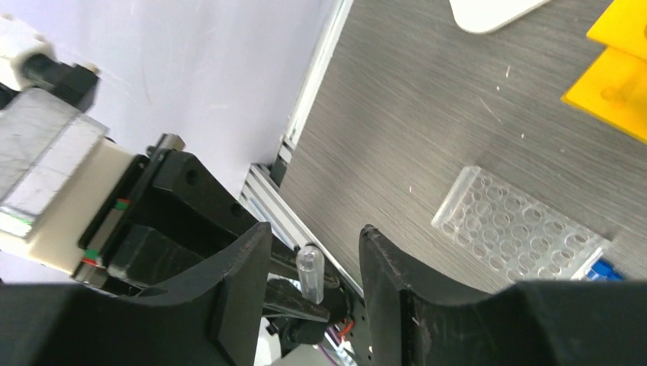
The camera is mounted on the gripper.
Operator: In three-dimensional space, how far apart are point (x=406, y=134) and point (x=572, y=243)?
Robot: Looks like 20.7 centimeters.
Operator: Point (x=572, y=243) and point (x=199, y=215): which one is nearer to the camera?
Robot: It looks like point (x=199, y=215) is nearer.
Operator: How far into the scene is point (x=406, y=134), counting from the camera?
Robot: 41.7 centimeters from the camera.
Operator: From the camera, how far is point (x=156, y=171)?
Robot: It's 15.4 centimeters away.
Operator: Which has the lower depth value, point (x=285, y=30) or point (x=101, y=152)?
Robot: The closer one is point (x=101, y=152).
